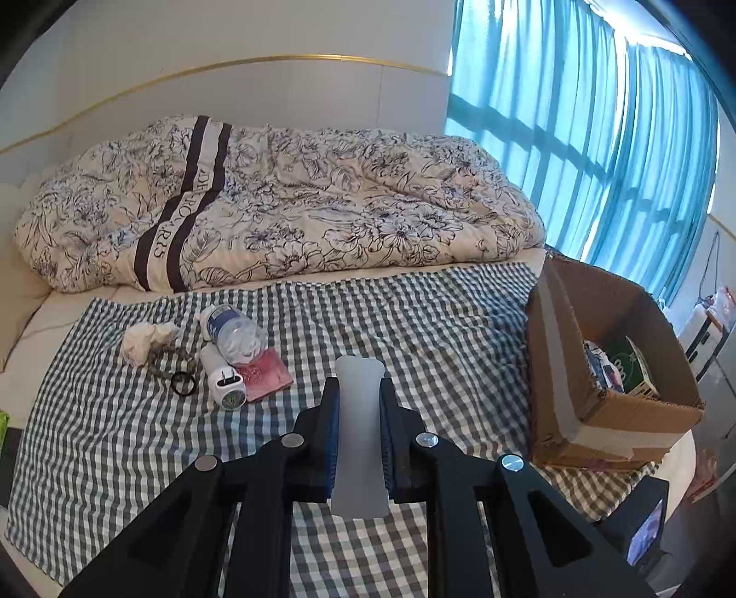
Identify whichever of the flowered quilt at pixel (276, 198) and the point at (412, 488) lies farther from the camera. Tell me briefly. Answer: The flowered quilt at pixel (276, 198), by depth.
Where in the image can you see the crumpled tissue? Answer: (144, 343)
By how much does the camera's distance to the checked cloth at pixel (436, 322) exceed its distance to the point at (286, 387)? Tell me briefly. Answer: by 10.6 cm
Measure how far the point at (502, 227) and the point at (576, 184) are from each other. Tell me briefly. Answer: 166.4 cm
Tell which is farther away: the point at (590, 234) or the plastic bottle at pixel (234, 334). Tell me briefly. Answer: The point at (590, 234) lies farther out.
